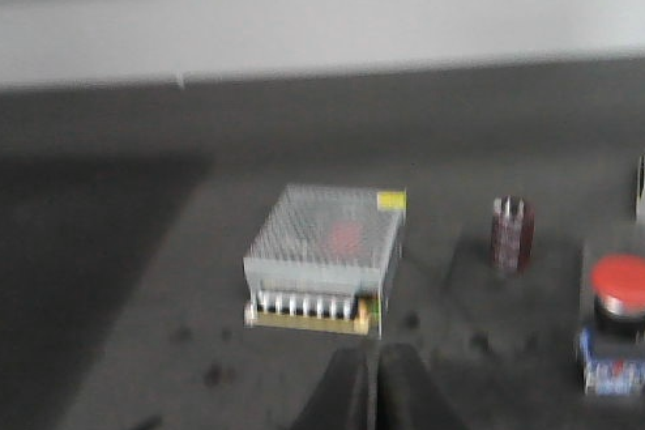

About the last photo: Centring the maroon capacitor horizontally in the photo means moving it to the left.
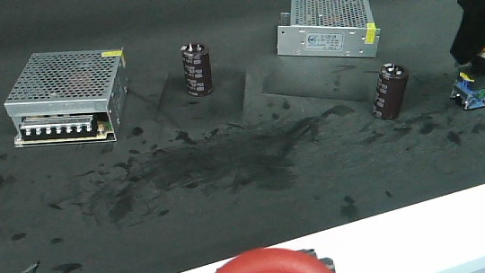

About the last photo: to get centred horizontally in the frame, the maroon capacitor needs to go left.
